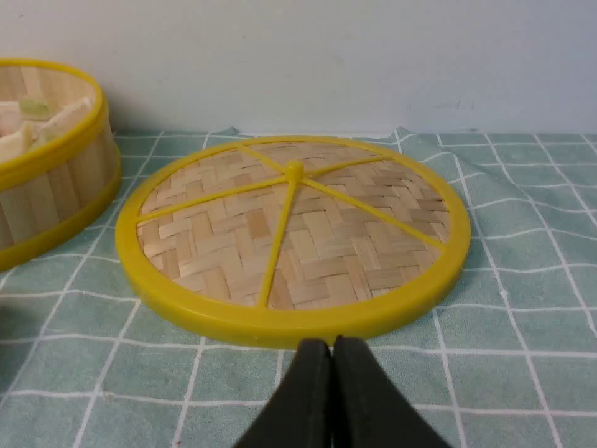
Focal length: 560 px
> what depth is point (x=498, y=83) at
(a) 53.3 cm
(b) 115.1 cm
a
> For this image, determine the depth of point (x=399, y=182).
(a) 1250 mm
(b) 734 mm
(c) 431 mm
c
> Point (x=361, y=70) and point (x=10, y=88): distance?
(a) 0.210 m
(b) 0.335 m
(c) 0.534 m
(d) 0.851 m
b
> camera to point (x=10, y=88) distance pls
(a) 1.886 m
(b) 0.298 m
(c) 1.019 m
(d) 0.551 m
d
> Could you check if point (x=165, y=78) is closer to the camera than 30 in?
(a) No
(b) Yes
b
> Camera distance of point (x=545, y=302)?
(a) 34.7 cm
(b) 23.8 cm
a
